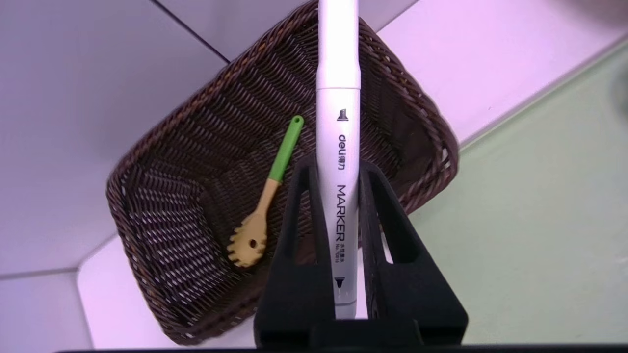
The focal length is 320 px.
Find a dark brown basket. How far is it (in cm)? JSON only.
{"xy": [186, 182], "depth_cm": 38.3}
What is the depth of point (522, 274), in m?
0.28
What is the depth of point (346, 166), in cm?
12.5
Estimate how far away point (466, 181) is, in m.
0.30
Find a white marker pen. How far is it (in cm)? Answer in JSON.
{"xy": [339, 64], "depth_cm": 12.0}
